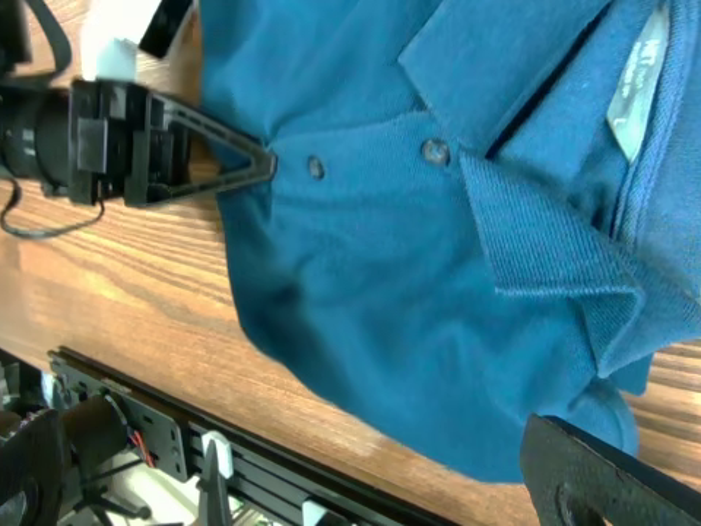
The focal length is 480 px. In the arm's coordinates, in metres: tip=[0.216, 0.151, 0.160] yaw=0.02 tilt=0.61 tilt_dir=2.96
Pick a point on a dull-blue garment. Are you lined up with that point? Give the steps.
Dull-blue garment: at (466, 257)
Going straight down, the gripper lands at: (499, 252)
Error right in the picture ≈ -0.016 m
Error up in the picture ≈ -0.007 m
Picture right, in the arm's axes = (cos(yaw), sin(yaw)) = (cos(0.02), sin(0.02)) = (1.000, 0.020)
Picture up, in the arm's axes = (-sin(yaw), cos(yaw)) = (-0.020, 1.000)
Move = error right · picture right + error up · picture up = -0.016 · (1.000, 0.020) + (-0.007) · (-0.020, 1.000) = (-0.016, -0.007) m
Target = tip + move = (0.216, 0.151) + (-0.016, -0.007) = (0.200, 0.144) m
Distance to move = √((-0.016)² + (-0.007)²) = 0.017 m
Lined up (within 0.02 m)? 0.017 < 0.02, so yes
